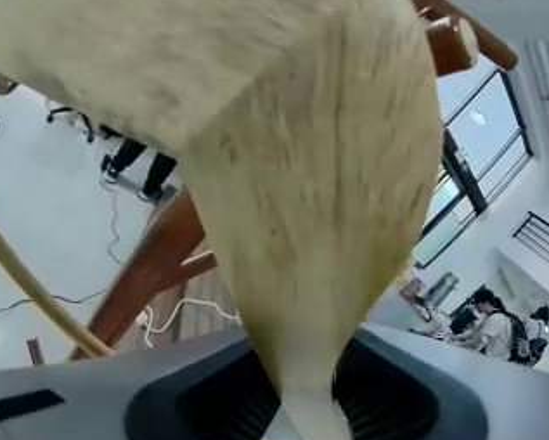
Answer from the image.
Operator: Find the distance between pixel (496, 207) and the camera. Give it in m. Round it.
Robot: 4.56
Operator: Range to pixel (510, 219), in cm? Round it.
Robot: 454
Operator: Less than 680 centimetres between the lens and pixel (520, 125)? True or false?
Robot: True.
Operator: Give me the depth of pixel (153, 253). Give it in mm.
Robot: 167
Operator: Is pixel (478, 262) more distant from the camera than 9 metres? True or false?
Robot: False.
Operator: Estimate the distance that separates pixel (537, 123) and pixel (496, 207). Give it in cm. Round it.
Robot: 202
